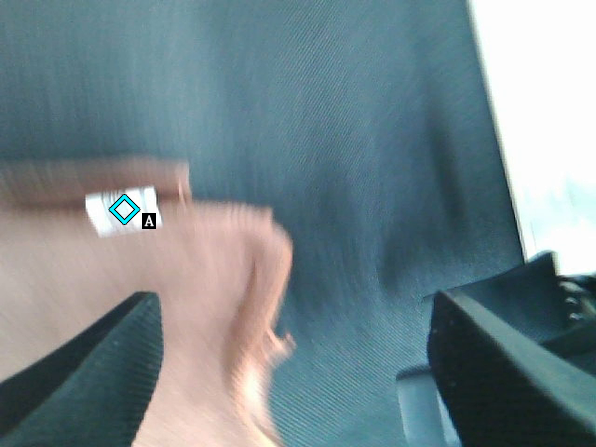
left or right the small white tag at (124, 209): left
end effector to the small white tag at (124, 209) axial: 0.092 metres
